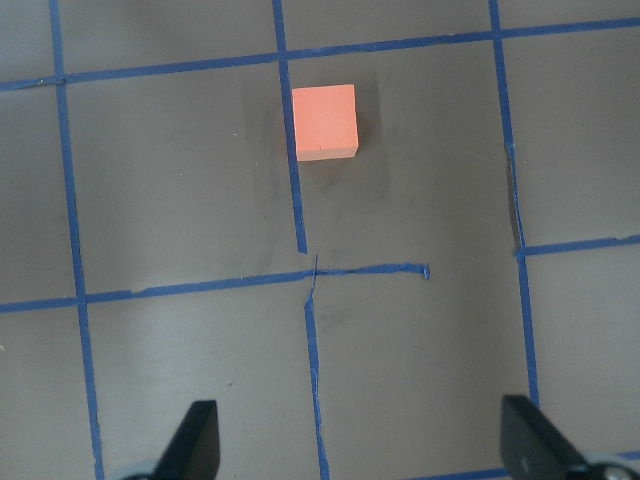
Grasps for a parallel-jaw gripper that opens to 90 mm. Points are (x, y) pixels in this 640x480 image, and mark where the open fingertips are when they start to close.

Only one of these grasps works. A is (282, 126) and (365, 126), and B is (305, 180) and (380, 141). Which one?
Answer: A

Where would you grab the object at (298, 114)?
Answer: [[285, 128], [363, 123]]

